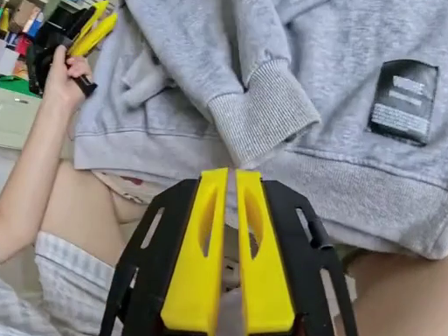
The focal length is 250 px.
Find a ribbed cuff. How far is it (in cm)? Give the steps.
Position in the image: (273, 109)
Edge pixels: (222, 140), (301, 86)
Apparent size = √((301 − 222)² + (140 − 86)²) = 96 px
Real size ≈ 9.9 cm
Depth = focal length × real size ÷ apparent size = 250 × 9.9 ÷ 96 = 25.8 cm
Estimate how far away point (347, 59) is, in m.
0.24
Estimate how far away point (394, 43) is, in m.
0.21
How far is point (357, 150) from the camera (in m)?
0.22
